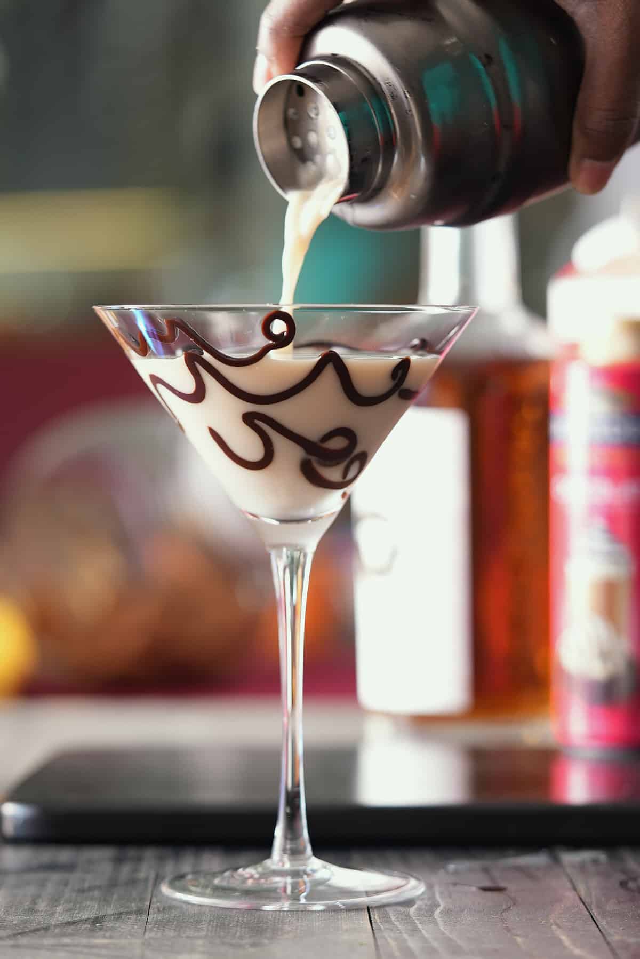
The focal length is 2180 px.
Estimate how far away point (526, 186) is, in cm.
69.3
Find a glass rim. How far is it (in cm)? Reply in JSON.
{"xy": [293, 306], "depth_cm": 63.2}
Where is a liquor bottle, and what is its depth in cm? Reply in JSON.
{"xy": [464, 507], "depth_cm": 85.2}
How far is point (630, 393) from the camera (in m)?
0.78
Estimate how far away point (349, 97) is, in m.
0.65
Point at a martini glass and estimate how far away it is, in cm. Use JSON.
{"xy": [287, 498], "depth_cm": 66.8}
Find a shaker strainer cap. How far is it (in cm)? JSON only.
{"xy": [320, 129], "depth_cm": 68.3}
